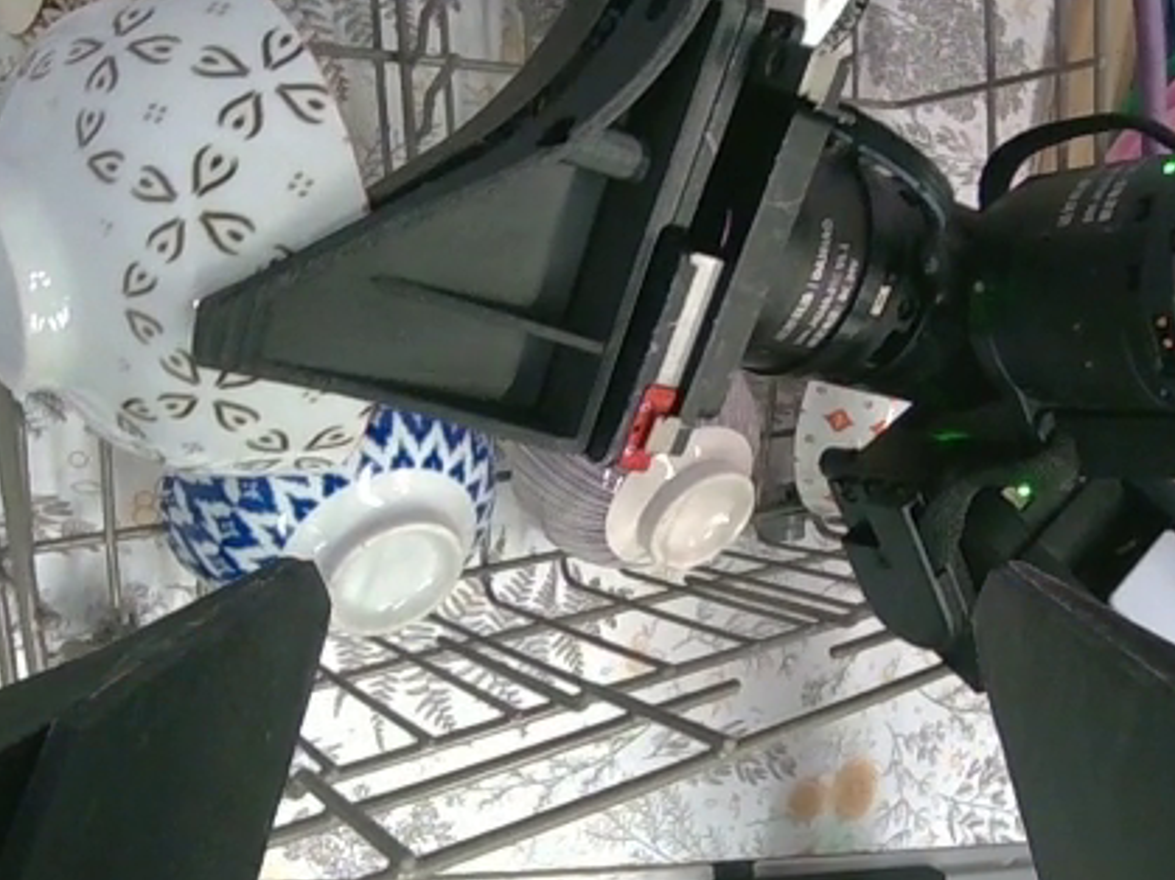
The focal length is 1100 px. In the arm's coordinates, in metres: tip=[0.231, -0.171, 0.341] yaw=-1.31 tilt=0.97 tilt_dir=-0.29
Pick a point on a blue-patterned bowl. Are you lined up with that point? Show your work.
Blue-patterned bowl: at (318, 525)
Going straight down, the gripper lands at: (322, 487)
Offset right in the picture ≈ 0.017 m
Offset up in the picture ≈ -0.017 m
Picture right, in the arm's axes = (cos(yaw), sin(yaw)) = (cos(-1.31), sin(-1.31)) = (0.258, -0.966)
Picture up, in the arm's axes = (-sin(yaw), cos(yaw)) = (0.966, 0.258)
Move = offset right × picture right + offset up × picture up = 0.017 × (0.258, -0.966) + (-0.017) × (0.966, 0.258) = (-0.012, -0.021) m
New position = tip + move = (0.231, -0.171) + (-0.012, -0.021) = (0.219, -0.192) m
Distance to move = √((-0.012)² + (-0.021)²) = 0.024 m
Lined up (within 0.02 m)? 0.024 ≥ 0.02, so no
